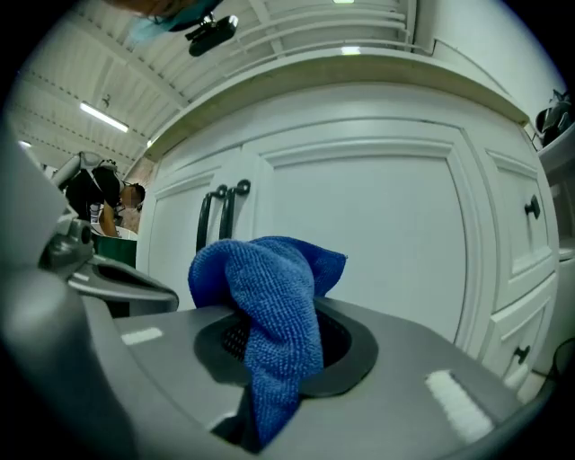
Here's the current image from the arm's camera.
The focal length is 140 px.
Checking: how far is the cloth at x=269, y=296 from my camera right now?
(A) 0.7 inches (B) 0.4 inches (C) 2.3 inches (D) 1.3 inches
(C) 2.3 inches
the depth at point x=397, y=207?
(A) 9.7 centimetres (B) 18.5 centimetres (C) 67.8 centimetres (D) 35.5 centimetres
(A) 9.7 centimetres
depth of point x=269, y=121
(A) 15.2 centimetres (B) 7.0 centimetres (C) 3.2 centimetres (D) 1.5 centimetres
(A) 15.2 centimetres
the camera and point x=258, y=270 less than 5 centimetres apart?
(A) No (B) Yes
(A) No
